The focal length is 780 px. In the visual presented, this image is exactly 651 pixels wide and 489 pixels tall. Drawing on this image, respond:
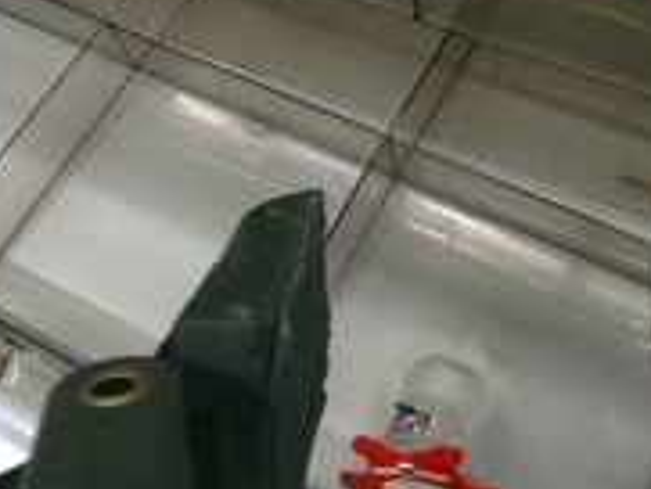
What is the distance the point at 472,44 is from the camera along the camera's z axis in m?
0.180

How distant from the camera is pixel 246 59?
0.625 ft

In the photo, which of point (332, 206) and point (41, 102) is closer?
point (332, 206)

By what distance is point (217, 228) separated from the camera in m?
0.174

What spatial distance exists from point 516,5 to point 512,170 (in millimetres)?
49

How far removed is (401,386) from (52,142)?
10.1cm

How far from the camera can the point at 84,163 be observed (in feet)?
0.615

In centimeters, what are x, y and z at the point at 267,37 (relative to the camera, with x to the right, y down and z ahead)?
(-1.4, -5.1, 19.2)

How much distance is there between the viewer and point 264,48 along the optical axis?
0.191m

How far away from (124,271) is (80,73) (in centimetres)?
5.6

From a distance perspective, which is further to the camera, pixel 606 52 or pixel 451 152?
pixel 451 152

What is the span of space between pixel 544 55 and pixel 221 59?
0.088 m

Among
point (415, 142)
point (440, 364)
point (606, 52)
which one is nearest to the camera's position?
point (606, 52)

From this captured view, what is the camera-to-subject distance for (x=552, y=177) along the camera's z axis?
0.164 metres

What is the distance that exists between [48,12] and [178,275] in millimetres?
85

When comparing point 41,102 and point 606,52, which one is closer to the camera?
point 606,52

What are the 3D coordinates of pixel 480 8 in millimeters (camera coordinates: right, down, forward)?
(27, -40, 130)

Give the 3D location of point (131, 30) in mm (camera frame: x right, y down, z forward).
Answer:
(-48, -53, 199)

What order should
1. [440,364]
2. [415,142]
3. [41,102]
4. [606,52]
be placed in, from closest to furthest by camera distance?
1. [606,52]
2. [440,364]
3. [415,142]
4. [41,102]

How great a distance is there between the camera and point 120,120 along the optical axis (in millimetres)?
190

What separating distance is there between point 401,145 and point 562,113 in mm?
37

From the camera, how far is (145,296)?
17.1 centimetres

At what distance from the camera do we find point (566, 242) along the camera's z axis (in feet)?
0.518
